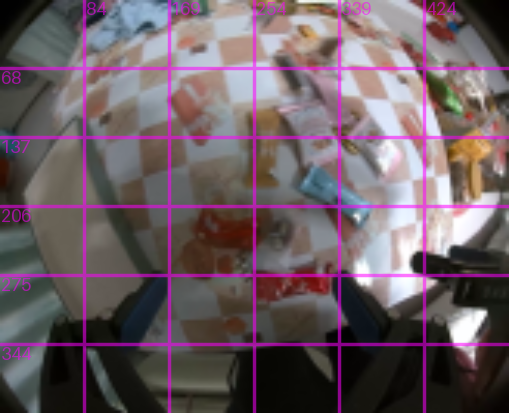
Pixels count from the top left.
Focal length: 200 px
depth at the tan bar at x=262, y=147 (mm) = 221
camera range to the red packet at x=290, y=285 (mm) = 228
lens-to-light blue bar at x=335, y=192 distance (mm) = 224
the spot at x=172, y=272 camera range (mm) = 240
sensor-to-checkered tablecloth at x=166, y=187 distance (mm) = 234
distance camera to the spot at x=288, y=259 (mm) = 225
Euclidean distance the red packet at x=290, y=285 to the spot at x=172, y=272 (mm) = 156
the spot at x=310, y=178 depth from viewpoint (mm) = 227
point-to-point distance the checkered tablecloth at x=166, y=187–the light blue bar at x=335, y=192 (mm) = 212
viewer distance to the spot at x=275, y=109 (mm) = 226
